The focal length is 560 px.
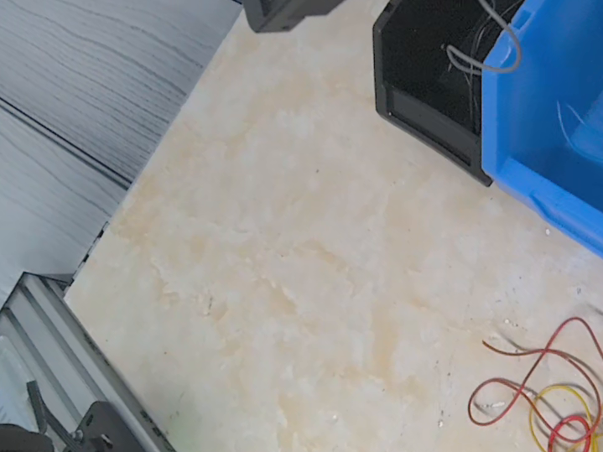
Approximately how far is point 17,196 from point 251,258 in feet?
0.90

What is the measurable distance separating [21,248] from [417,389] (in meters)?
0.48

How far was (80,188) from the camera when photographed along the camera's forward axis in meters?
0.69

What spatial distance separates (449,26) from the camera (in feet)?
1.38

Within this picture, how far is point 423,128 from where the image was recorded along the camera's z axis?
414 millimetres

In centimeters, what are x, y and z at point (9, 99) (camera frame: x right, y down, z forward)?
(-25.5, -10.7, 62.8)

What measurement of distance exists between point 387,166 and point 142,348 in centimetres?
28.2

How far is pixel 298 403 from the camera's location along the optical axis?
44.6 centimetres

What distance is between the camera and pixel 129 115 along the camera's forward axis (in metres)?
0.69

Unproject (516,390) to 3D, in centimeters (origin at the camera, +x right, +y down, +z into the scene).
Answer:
(13.8, 10.0, 33.9)

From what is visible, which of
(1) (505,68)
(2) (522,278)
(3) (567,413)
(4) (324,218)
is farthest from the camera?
(4) (324,218)

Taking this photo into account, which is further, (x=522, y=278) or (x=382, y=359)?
(x=382, y=359)

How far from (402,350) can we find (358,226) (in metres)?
0.10

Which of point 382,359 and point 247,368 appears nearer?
point 382,359

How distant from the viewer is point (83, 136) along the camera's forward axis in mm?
674

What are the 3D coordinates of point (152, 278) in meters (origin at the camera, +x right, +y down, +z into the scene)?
(-0.132, 0.049, 0.598)

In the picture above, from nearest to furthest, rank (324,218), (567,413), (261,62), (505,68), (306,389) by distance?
(505,68)
(567,413)
(306,389)
(324,218)
(261,62)

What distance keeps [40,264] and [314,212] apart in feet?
1.16

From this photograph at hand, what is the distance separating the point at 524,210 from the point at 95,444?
0.41m

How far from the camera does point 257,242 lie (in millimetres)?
526

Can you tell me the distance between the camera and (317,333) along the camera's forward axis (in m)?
0.46

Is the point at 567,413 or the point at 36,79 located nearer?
the point at 567,413

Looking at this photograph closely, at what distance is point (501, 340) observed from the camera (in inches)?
14.00
